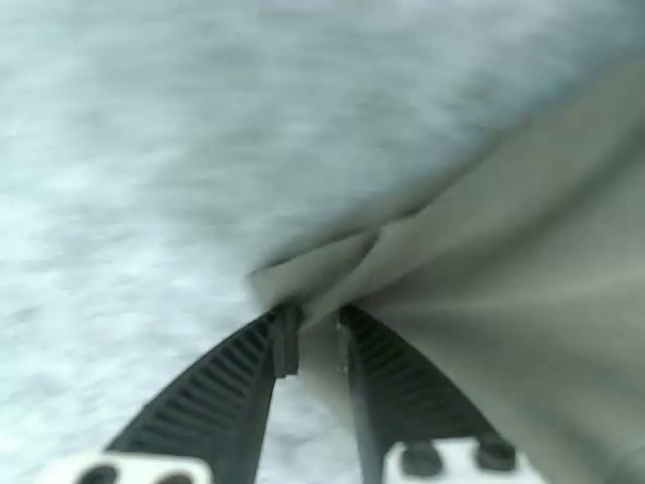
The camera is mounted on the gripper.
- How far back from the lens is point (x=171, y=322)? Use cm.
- roughly 12.7 cm
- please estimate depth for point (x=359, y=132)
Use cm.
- roughly 10.5 cm
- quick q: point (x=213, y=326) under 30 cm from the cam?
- yes
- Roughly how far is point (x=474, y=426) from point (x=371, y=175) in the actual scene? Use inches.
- roughly 2.3 in
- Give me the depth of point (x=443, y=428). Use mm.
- roughly 86 mm
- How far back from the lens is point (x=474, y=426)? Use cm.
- roughly 8.6 cm
